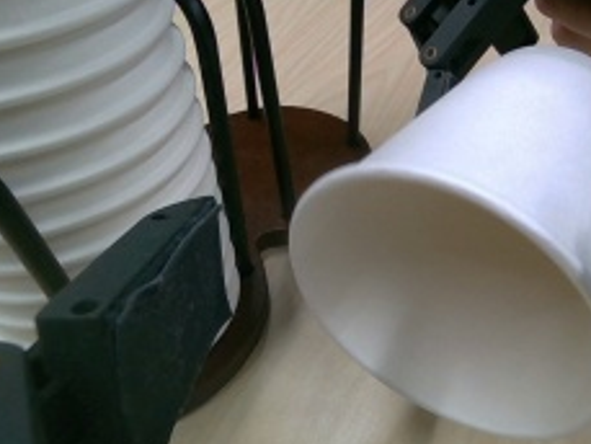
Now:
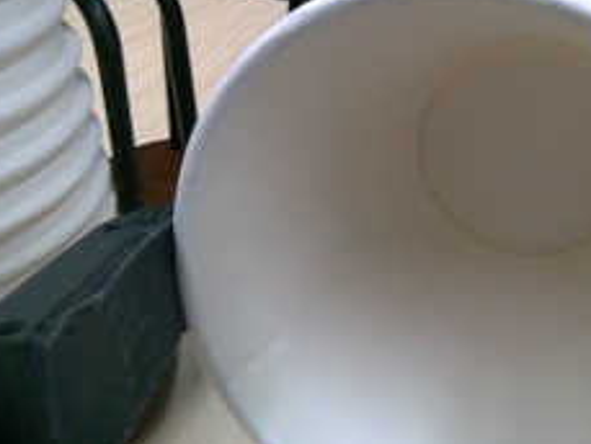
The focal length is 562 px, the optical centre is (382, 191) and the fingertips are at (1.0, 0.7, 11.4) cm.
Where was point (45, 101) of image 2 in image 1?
[160, 93]
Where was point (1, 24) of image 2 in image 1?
[127, 35]
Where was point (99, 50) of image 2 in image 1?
[197, 41]
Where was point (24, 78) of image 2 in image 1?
[144, 77]
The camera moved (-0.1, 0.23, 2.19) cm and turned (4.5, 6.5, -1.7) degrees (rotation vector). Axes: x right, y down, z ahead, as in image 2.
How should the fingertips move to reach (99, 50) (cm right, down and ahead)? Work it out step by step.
Match in image 1: (197, 41)
Lens distortion: small
Corrected for the turn = (197, 41) rotated by (-4.5, -6.5, 1.7) degrees = (132, 75)
Shift in x = 132 - 99 = 33 px
Pixels from centre = 132 - 382 = -250 px
Depth = (focal length * move right - pixels from centre * move ahead) / shift = (562 * (-0.1) - (-250) * 2.19) / 33 = (-56.2 - (-547.5)) / 33 = 491.3 / 33 = 14.9 cm
Right of the camera = (x - centre x) * depth / focal length = (99 - 382) * 14.9 / 562 = -7.5 cm
Down from the camera = (y - centre y) * depth / focal length = (50 - 191) * 14.9 / 562 = -3.7 cm
Offset = (right, down, depth) - fingertips = (-7.5, -3.7, 14.9) - (1.0, 0.7, 11.4) = (-8.5, -4.4, 3.5) cm
Is that point where the fingertips would close? no
